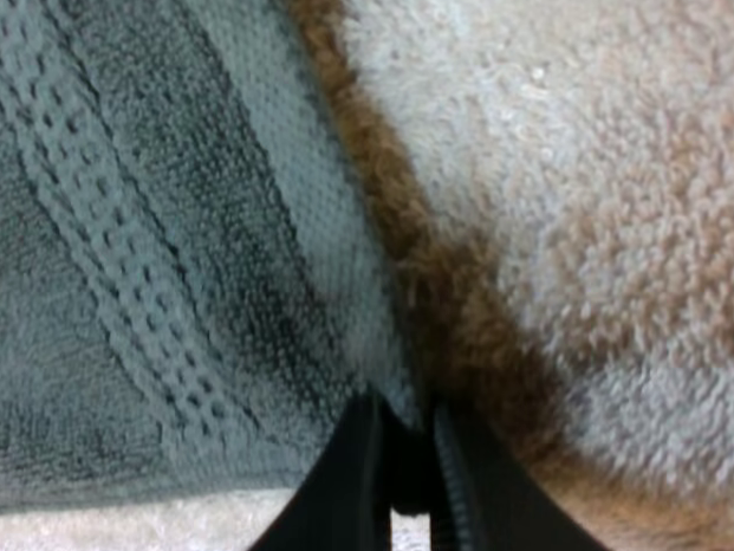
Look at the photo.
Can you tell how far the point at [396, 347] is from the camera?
About 114 mm.
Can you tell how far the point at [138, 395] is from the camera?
About 147 mm.
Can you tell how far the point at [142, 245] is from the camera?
About 135 mm.
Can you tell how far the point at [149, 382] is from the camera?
About 144 mm.
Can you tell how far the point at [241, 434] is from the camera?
About 138 mm.
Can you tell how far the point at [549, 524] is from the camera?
About 76 mm.
